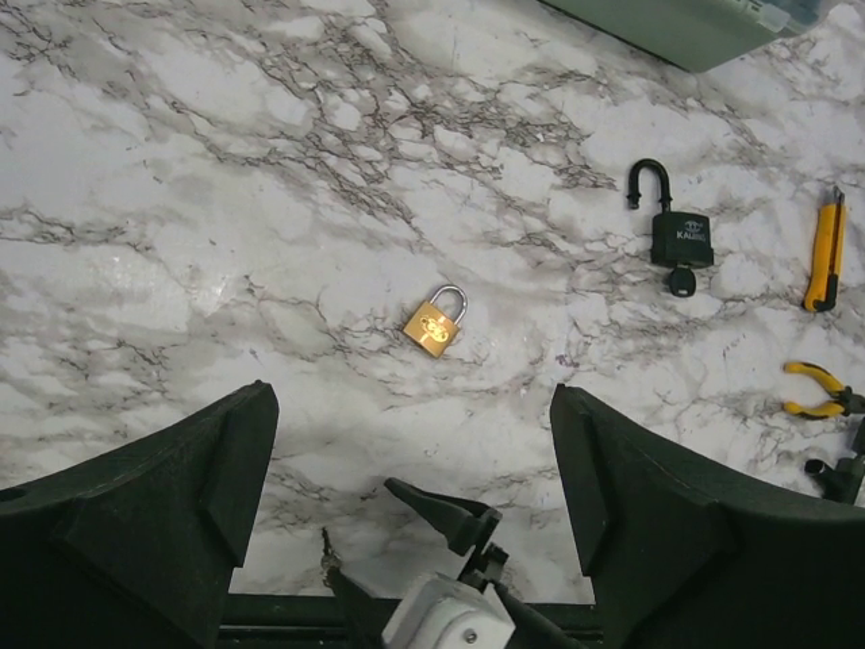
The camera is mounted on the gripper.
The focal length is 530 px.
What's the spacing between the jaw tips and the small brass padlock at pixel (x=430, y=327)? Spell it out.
Twenty-six centimetres
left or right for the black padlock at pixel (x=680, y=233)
Right
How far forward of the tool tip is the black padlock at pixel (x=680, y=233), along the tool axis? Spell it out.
Thirty centimetres
